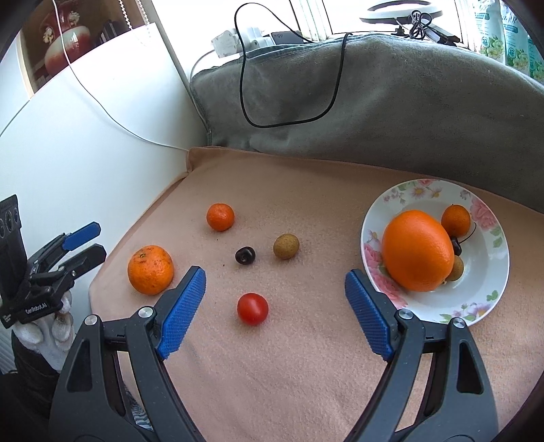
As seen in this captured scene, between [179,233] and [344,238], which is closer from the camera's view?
[344,238]

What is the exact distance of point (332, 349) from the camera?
15.3 centimetres

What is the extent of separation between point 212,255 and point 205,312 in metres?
0.084

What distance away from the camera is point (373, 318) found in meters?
0.074

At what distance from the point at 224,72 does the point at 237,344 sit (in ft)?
1.354

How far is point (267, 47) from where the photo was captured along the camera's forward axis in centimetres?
22.1

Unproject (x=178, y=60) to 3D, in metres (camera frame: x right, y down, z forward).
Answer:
(-0.212, -0.345, 0.337)

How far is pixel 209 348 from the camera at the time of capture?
18.1cm

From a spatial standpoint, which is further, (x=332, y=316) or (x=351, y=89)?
(x=351, y=89)

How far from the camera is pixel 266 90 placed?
0.273 metres

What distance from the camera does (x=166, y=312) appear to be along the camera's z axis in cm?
7.1

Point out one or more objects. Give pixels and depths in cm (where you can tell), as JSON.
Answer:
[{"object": "small mandarin", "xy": [220, 217], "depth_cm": 28.8}, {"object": "red cherry tomato", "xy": [252, 308], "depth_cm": 18.2}, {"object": "floral plate", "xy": [490, 299]}, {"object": "big mandarin", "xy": [150, 269], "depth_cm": 23.2}, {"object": "dark cherry", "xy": [245, 255], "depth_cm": 24.1}, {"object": "brown longan", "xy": [286, 246], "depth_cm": 22.5}]

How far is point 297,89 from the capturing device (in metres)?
0.248

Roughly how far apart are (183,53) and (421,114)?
47.8cm

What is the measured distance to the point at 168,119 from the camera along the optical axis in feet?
1.274

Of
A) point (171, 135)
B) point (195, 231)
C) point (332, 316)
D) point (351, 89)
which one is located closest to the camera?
point (332, 316)

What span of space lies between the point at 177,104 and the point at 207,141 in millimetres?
126

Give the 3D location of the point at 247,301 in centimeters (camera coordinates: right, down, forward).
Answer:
(-2.5, 8.3, 18.7)
